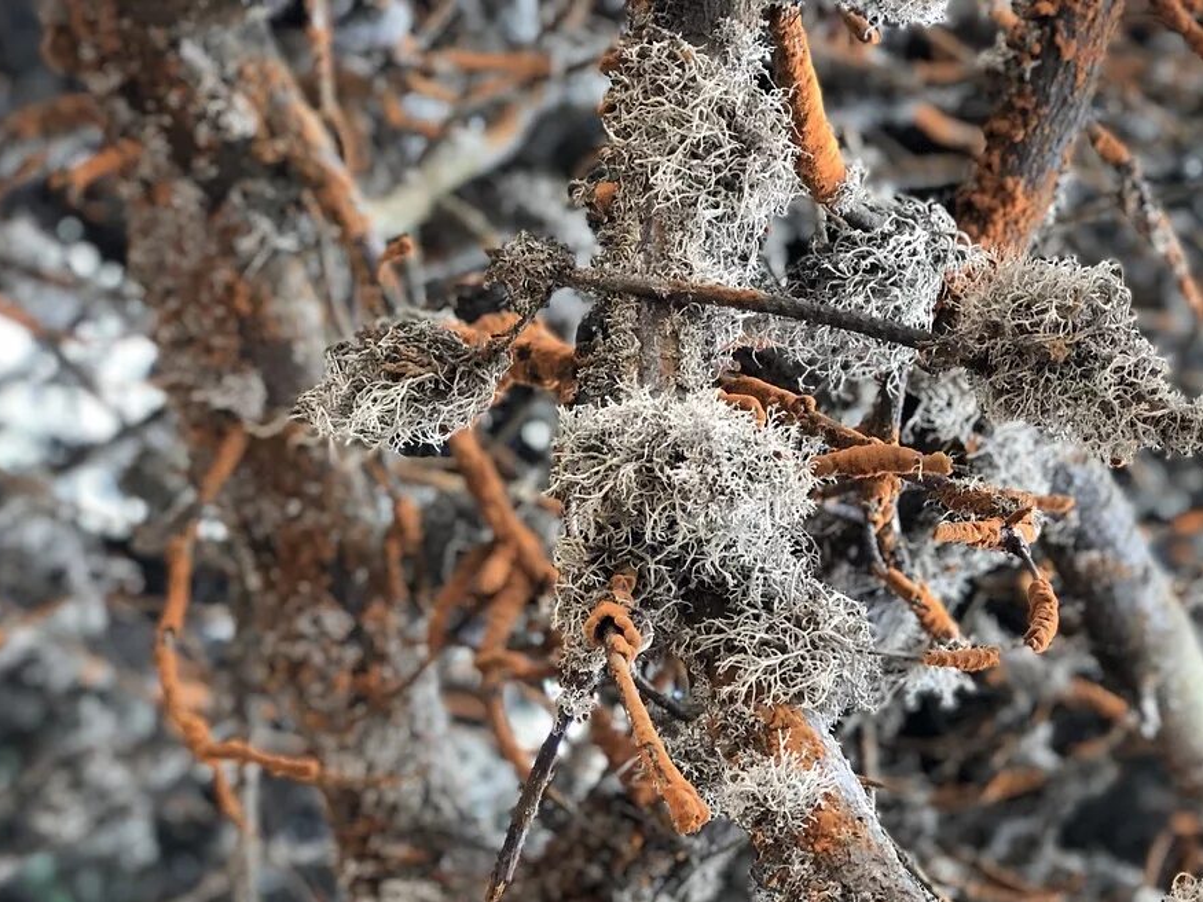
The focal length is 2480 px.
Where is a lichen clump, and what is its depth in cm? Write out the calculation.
Location: (705, 550)
Edges: (572, 409), (850, 704)
Apparent size = sqrt((850 - 572)^2 + (704 - 409)^2) = 405 px
Physical size ≈ 8.2 cm
Distance = focal length * physical size / apparent size = 2480 * 8.2 / 405 = 50.2 cm
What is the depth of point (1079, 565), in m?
0.738
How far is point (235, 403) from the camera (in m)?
0.748
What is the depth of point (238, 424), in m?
0.755
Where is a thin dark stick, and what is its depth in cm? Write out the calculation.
Location: (747, 303)
Edges: (564, 275), (934, 334)
Apparent size = sqrt((934 - 564)^2 + (334 - 275)^2) = 375 px
Physical size ≈ 7.8 cm
Distance = focal length * physical size / apparent size = 2480 * 7.8 / 375 = 51.6 cm
